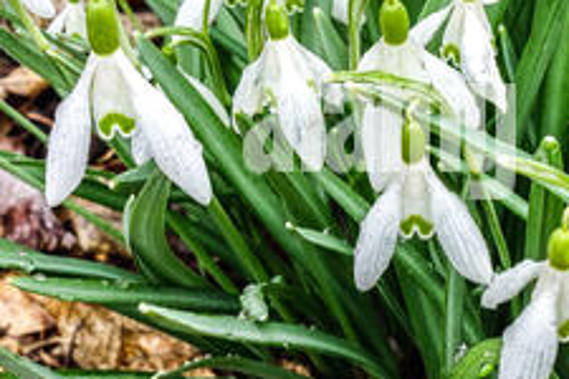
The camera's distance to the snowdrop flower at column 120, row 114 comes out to 31.5 cm.
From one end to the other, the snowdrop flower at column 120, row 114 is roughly 4.0 cm.
